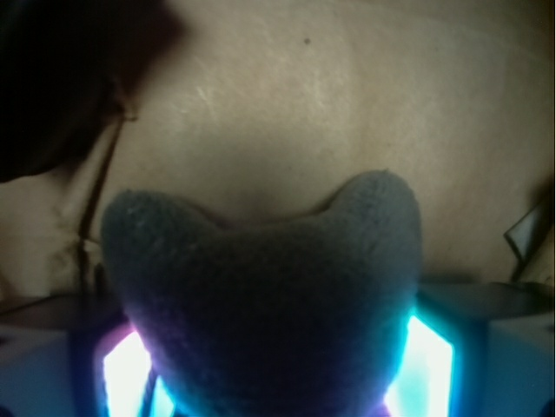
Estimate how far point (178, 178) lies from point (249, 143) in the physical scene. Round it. Approximately 2 centimetres
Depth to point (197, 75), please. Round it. Approximately 6 centimetres
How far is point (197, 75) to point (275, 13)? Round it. Approximately 2 centimetres
